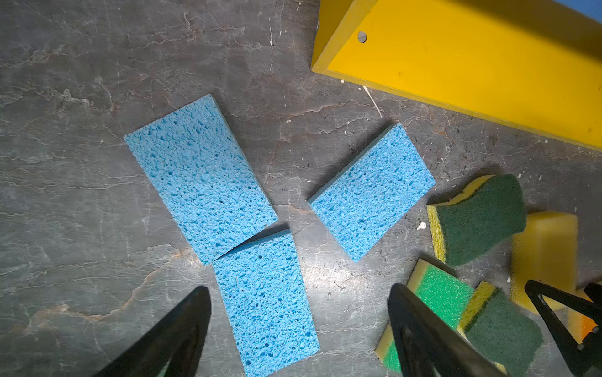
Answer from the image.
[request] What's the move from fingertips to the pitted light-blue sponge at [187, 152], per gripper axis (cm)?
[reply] left by 10 cm; up by 3 cm; forward by 11 cm
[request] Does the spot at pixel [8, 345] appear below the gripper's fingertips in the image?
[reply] yes
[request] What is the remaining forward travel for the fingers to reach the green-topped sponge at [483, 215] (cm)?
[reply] roughly 13 cm
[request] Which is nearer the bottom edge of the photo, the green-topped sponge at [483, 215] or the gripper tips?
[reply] the gripper tips
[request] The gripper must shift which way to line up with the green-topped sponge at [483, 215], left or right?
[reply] right
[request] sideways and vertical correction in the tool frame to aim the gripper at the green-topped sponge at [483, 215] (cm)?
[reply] right by 20 cm; down by 5 cm
